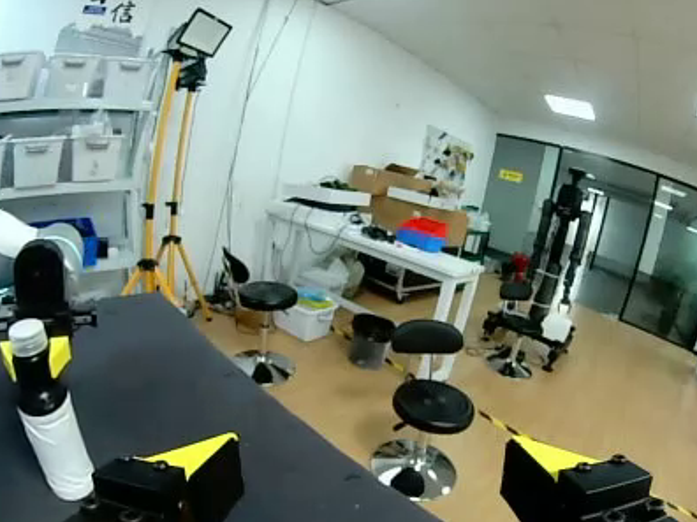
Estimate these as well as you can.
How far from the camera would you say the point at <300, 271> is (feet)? About 10.5 feet.
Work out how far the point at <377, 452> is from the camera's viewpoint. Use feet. About 4.6 feet.
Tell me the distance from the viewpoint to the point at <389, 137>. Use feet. About 12.0 feet.
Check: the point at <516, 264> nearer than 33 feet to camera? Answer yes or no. Yes.
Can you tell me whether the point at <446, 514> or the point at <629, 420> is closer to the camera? The point at <446, 514>.
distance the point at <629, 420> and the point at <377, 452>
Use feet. About 6.2 feet.
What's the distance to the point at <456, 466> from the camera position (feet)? About 4.6 feet.
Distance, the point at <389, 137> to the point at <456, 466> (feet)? About 10.3 feet.
